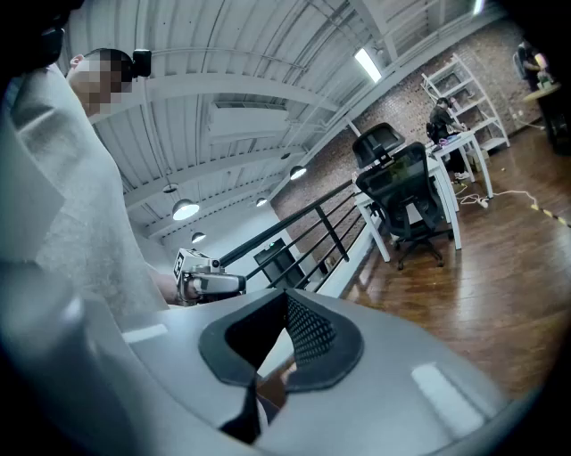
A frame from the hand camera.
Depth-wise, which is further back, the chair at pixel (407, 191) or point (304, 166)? Point (304, 166) is farther.
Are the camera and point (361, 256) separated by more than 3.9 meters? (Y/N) N.
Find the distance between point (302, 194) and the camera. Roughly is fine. Roughly 562 centimeters from the viewpoint.
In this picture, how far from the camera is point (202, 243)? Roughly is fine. Roughly 512 centimeters.
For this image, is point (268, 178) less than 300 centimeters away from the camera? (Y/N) N.
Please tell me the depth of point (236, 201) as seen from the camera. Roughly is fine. Looks like 614 centimeters.
